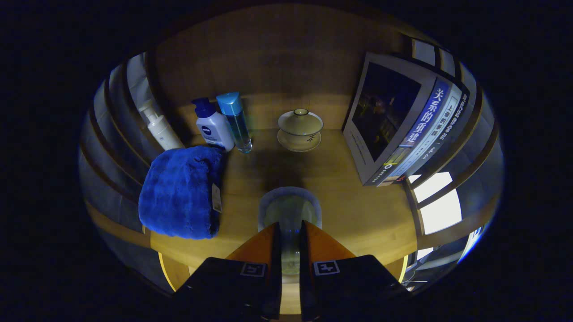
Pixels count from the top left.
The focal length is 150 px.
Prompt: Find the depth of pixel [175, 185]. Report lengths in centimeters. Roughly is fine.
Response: It's 18 centimeters away.

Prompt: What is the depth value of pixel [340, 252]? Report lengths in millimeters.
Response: Roughly 73 millimeters.

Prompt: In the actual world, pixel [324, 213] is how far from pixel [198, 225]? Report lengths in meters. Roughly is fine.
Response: roughly 0.19 meters

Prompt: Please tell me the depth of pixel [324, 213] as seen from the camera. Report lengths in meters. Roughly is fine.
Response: 0.22 meters.

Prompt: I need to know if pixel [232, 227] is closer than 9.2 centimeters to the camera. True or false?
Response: False.

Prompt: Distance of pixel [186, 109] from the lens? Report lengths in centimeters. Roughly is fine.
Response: It's 26 centimeters away.

